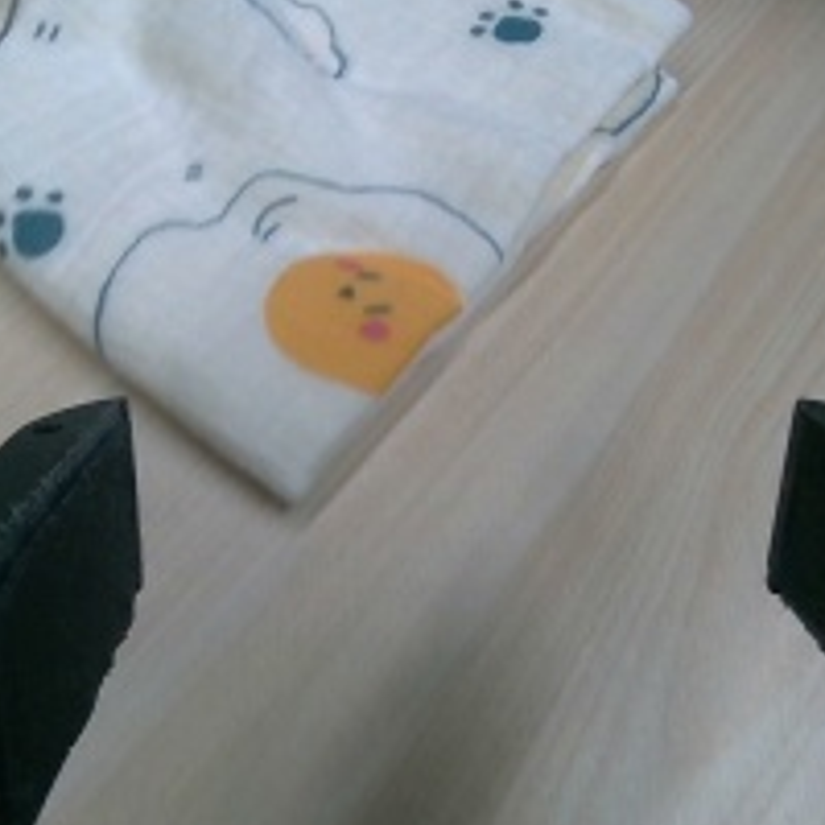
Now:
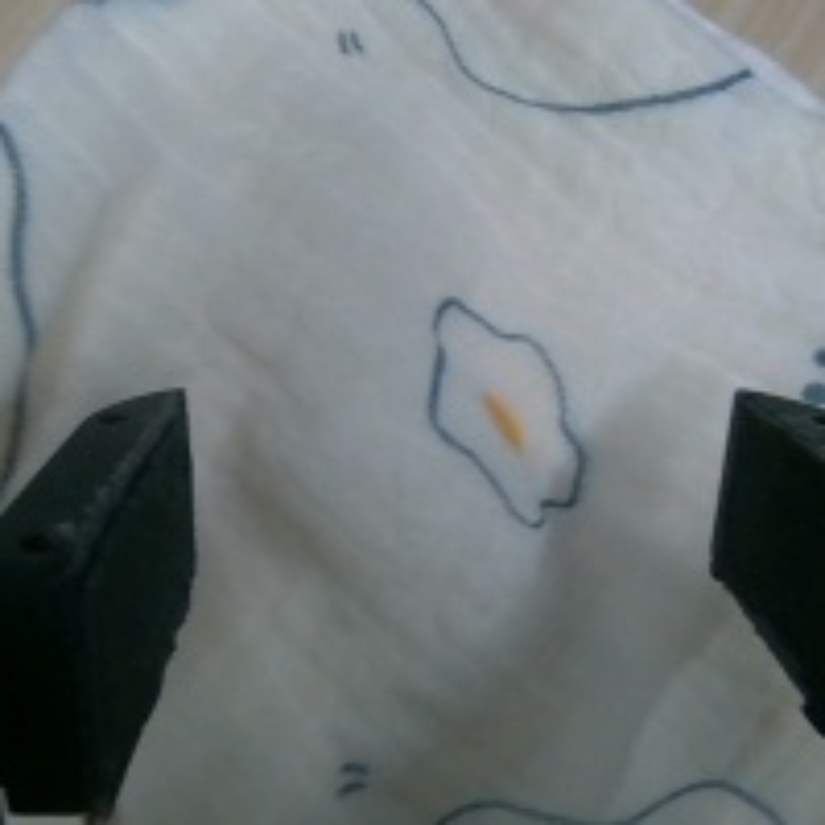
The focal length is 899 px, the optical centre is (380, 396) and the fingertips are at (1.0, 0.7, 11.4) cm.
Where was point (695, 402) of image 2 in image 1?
[409, 36]
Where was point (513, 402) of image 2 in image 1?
[306, 36]
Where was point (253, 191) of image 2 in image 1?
out of view
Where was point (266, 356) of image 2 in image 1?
out of view
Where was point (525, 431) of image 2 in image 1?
[312, 49]
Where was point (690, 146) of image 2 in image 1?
out of view
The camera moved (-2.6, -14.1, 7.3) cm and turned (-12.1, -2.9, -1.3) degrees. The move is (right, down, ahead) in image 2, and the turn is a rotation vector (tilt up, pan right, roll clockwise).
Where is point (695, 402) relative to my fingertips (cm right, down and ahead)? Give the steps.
In image 1: (409, 36)
Lens distortion: small
Without the rotation = (409, 36) rotated by (12.1, 2.9, 1.3) degrees = (473, -209)
Shift in y = -209 − 402 = -611 px
Pixels from centre = -209 − 396 = -605 px
Depth = (focal length × move down − pixels from centre × move ahead) / shift = (899 × (-14.1) − (-605) × 7.3) / (-611) = (-12675.9 − (-4416.5)) / (-611) = -8259.4 / (-611) = 13.5 cm
Right of the camera = (x − centre x) × depth / focal length = (695 − 380) × 13.5 / 899 = 4.7 cm
Down from the camera = (y − centre y) × depth / focal length = (402 − 396) × 13.5 / 899 = 0.1 cm
From the fingertips = (right, down, depth) − fingertips = (4.7, 0.1, 13.5) − (1.0, 0.7, 11.4) = (3.7, -0.6, 2.1) cm
Would closing now pinch that exact spot? no
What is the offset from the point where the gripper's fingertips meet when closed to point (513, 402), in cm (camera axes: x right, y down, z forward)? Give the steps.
In image 1: (306, 36)
Lens distortion: small
Without the rotation = (306, 36) rotated by (12.1, 2.9, 1.3) degrees = (357, -208)
Shift in y = -208 − 402 = -610 px
Pixels from centre = -208 − 396 = -604 px
Depth = (focal length × move down − pixels from centre × move ahead) / shift = (899 × (-14.1) − (-604) × 7.3) / (-610) = (-12675.9 − (-4409.2)) / (-610) = -8266.7 / (-610) = 13.6 cm
Right of the camera = (x − centre x) × depth / focal length = (513 − 380) × 13.6 / 899 = 2.0 cm
Down from the camera = (y − centre y) × depth / focal length = (402 − 396) × 13.6 / 899 = 0.1 cm
From the fingertips = (right, down, depth) − fingertips = (2.0, 0.1, 13.6) − (1.0, 0.7, 11.4) = (1.0, -0.6, 2.2) cm
Would closing now pinch that exact spot? no
